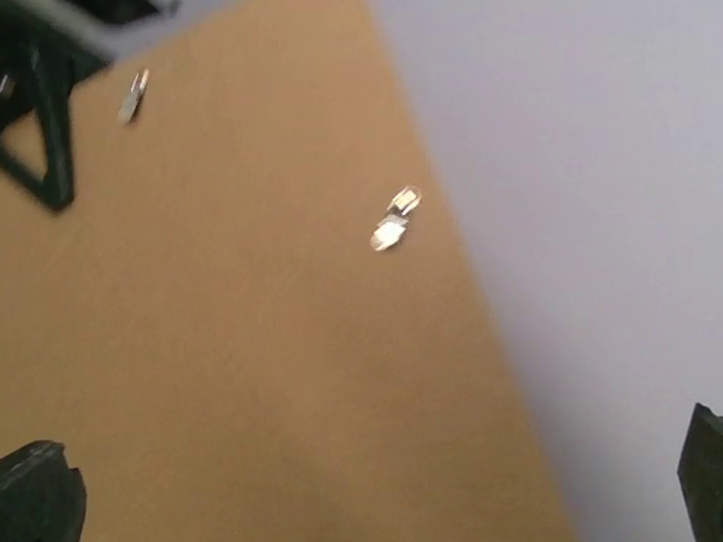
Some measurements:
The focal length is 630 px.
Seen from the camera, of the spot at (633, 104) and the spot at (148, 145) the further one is the spot at (633, 104).
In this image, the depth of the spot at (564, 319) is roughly 0.586 m.
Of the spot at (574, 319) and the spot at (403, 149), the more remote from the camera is the spot at (574, 319).
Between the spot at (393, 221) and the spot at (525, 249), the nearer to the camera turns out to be the spot at (393, 221).
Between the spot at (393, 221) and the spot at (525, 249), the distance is 0.394 m.
